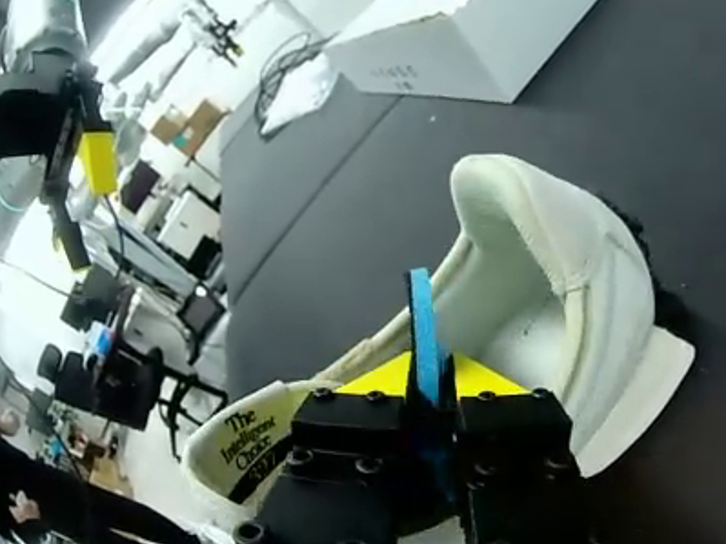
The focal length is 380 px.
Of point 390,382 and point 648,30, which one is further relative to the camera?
point 648,30

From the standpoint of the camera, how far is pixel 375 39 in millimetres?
377

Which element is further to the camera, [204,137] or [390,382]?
[204,137]

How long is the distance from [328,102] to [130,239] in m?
1.613

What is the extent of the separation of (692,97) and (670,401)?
19.2 centimetres

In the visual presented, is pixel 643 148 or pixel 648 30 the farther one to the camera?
pixel 648 30

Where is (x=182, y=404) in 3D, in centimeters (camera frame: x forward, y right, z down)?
(256.8, -138.1, 102.1)

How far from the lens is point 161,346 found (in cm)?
233.6

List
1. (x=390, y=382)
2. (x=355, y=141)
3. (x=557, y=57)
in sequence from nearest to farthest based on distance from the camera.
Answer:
(x=390, y=382), (x=557, y=57), (x=355, y=141)

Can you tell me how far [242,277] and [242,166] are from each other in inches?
21.56

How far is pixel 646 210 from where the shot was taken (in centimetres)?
16.5

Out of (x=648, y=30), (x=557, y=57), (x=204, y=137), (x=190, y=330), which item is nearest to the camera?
(x=648, y=30)

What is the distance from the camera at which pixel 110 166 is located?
20.6cm

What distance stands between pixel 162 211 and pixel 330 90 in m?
3.766

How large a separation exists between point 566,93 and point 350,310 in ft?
0.823

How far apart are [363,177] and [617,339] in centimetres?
36.5

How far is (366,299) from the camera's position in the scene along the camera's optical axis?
0.311 meters

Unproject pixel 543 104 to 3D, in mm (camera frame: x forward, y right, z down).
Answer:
(265, 143, -134)

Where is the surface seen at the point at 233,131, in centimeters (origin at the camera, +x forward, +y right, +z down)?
(164.1, -62.2, -62.0)

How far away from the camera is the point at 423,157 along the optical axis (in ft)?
1.164

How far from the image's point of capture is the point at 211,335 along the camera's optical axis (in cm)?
180.1

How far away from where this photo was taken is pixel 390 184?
1.222 ft

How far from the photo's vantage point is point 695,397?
4.35 inches
